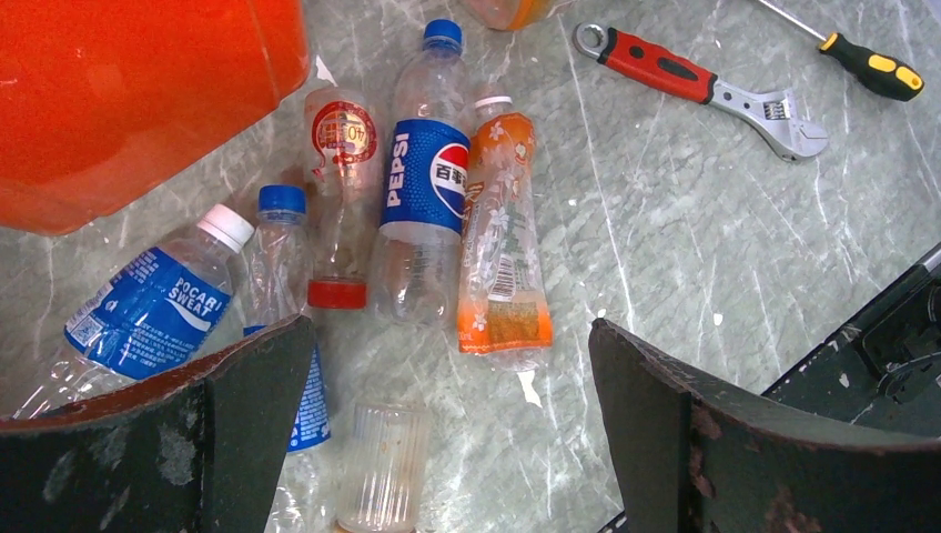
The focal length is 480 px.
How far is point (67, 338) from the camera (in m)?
0.27
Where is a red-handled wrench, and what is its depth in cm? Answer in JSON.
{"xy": [631, 56], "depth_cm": 41.9}
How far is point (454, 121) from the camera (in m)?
0.34
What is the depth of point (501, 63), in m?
0.41
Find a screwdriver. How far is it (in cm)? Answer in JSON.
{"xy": [883, 72], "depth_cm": 45.6}
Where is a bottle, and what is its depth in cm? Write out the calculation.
Pixel: (413, 269)
Opposite edges: (389, 168), (465, 175)
Size in the image = sqrt((465 - 389)^2 + (175 - 168)^2) = 76 px
Actual size: about 5.3 cm
Depth = focal length * actual size / size in the image = 480 * 5.3 / 76 = 33.5 cm
